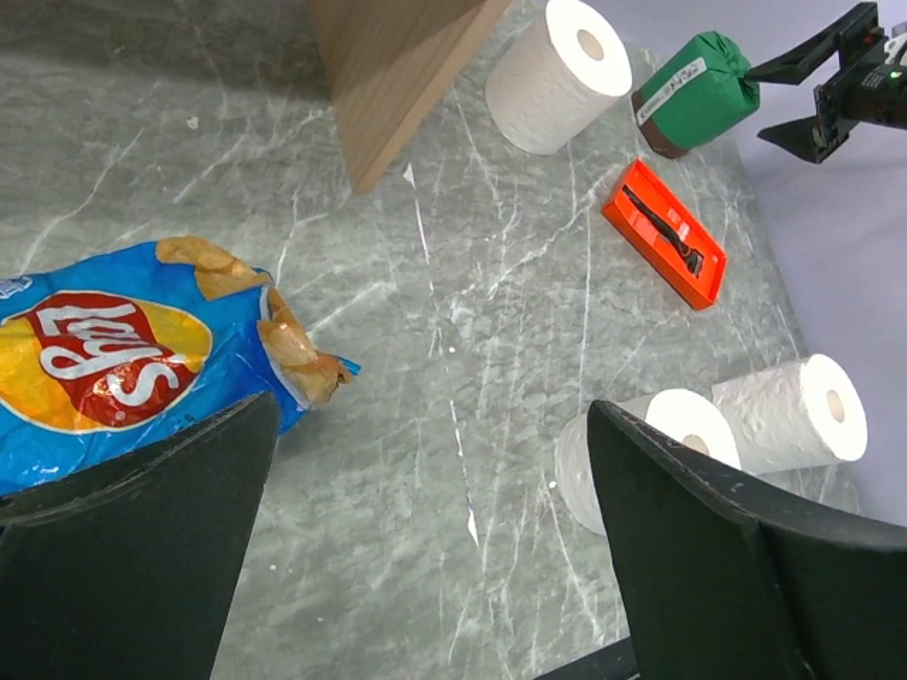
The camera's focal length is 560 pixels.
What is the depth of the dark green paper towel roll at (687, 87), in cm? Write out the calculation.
Actual span ≈ 10.8 cm
Edge pixels: (670, 61), (720, 134)
Span in the image = √((720 - 670)² + (134 - 61)²) = 88 px
Depth = focal length × actual span / span in the image = 560 × 10.8 / 88 = 68.7 cm
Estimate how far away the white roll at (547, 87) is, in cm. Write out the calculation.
Actual span ≈ 14.7 cm
Edge pixels: (503, 132), (610, 25)
Span in the image = √((610 - 503)² + (132 - 25)²) = 151 px
Depth = focal length × actual span / span in the image = 560 × 14.7 / 151 = 54.5 cm
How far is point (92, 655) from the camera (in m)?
0.078
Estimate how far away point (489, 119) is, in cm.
57.2
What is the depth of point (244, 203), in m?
0.404
